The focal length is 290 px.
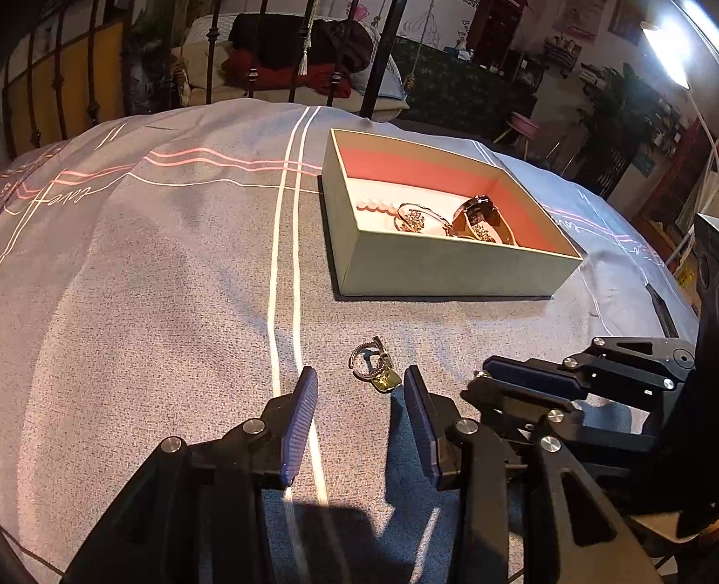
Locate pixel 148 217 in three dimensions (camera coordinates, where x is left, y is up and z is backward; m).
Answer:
(0.150, 0.054, -0.158)

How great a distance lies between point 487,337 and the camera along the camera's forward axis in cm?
16.6

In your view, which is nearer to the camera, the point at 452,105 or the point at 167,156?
the point at 167,156

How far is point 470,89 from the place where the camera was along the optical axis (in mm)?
1998

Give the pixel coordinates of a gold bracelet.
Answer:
(416, 219)

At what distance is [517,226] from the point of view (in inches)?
10.26

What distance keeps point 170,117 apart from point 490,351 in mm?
453

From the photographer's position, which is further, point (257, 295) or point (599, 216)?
point (599, 216)

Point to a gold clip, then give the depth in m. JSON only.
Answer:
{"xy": [373, 363], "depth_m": 0.137}

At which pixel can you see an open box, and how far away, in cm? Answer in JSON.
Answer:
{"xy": [436, 265], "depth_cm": 15.8}

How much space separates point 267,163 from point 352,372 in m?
0.211

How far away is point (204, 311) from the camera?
0.128m

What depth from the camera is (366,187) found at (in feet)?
0.836

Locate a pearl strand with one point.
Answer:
(373, 206)

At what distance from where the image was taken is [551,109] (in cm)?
213.0

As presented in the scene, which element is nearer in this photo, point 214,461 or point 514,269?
point 214,461

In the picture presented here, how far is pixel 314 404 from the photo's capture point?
0.110 meters

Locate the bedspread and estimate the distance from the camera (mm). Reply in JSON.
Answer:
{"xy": [153, 265], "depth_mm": 136}

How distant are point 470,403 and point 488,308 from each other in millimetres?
78

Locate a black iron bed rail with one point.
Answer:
(212, 47)

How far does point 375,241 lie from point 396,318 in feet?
0.157

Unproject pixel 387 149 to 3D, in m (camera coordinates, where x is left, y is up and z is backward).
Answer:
(-0.026, 0.133, -0.243)

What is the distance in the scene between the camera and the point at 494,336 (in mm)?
168
